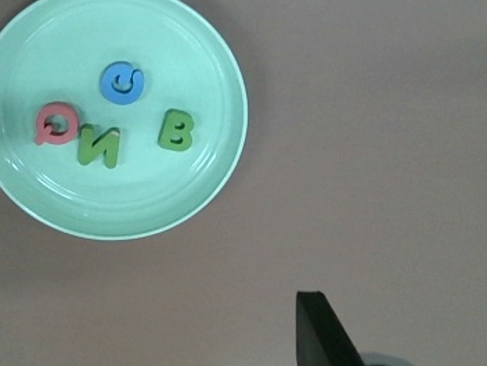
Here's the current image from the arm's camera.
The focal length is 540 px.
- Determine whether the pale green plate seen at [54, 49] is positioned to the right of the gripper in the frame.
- no
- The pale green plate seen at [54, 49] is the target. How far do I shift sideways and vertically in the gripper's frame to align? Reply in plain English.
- In the tool frame, pointing the fingers straight at the pale green plate seen at [54, 49] calls for a shift of 0.074 metres to the left and 0.075 metres up.
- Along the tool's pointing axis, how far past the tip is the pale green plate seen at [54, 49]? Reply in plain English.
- Counting only the direction the gripper points, the pale green plate seen at [54, 49] is ahead of the jaw tips by 0.238 metres.
